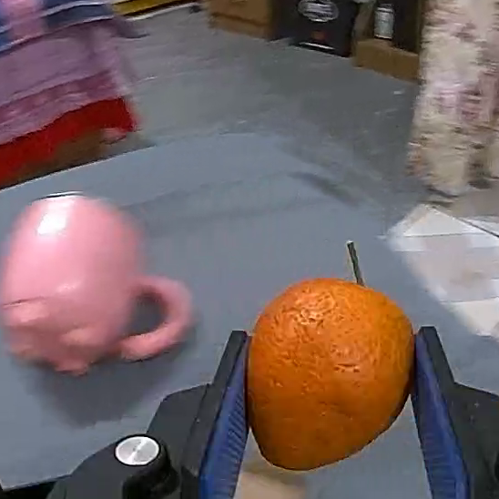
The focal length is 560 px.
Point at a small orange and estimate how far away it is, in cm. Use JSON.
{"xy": [328, 375], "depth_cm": 10.0}
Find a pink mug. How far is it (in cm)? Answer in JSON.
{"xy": [69, 272], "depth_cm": 25.4}
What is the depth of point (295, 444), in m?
0.10
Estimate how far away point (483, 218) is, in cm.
128.1
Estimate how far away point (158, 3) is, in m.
2.82
